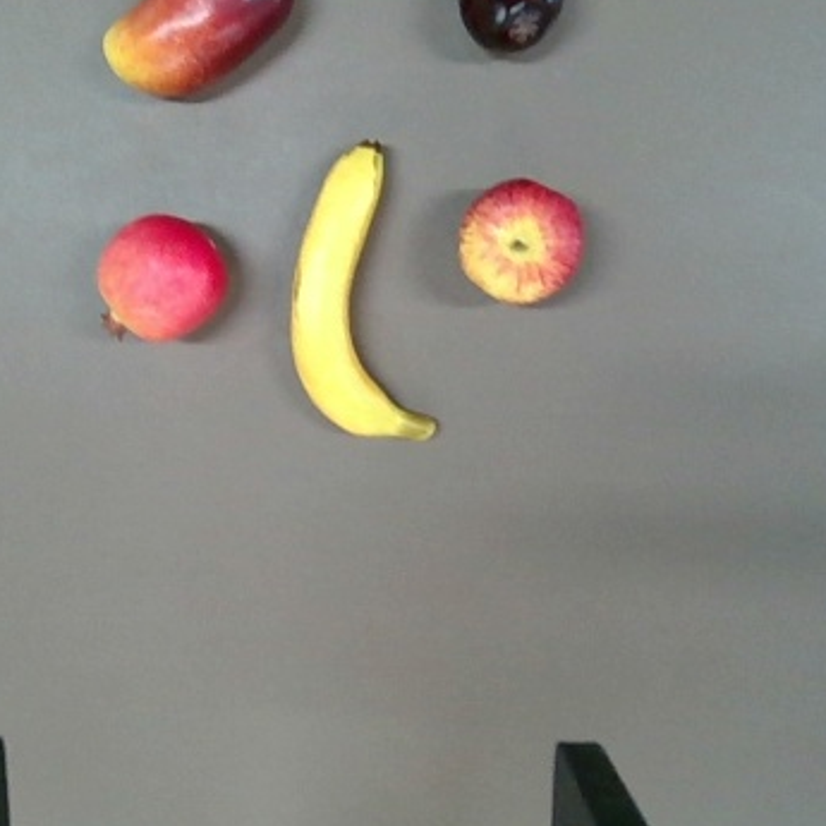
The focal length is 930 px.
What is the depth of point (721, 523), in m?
0.617
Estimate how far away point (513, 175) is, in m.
0.592
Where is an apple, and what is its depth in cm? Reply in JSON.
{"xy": [525, 231], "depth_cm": 53.6}
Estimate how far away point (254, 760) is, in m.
0.687
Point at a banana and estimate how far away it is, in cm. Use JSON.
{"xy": [326, 362], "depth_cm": 59.0}
